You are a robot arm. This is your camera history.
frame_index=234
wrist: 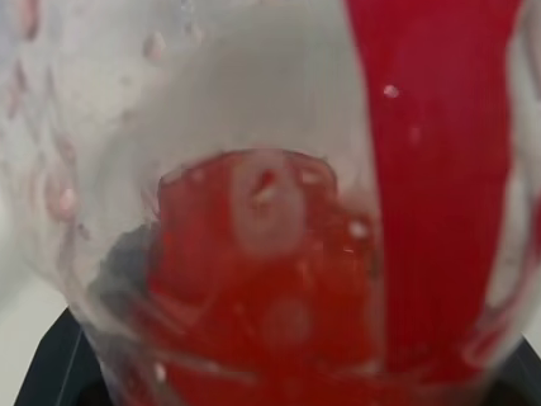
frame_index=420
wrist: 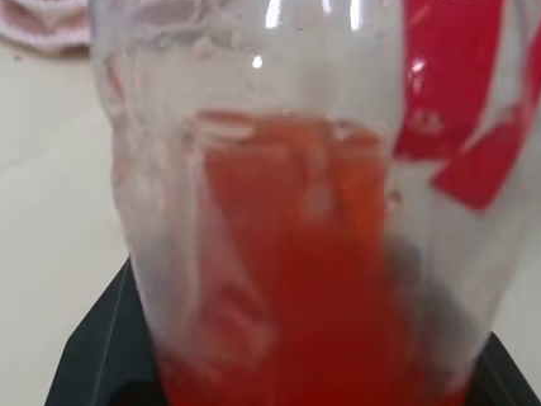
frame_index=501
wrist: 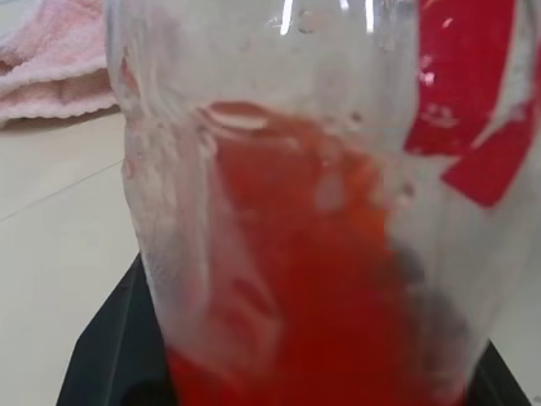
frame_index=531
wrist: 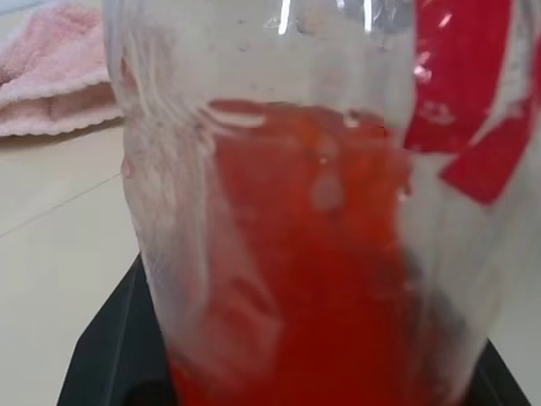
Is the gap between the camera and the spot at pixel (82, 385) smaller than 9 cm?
yes

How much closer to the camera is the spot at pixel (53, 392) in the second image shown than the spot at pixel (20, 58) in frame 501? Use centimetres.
27.5 cm

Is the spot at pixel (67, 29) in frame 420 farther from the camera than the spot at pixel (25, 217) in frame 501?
yes

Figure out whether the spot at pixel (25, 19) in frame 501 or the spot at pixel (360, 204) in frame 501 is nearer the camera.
the spot at pixel (360, 204) in frame 501

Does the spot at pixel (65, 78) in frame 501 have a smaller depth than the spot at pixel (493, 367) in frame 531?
no

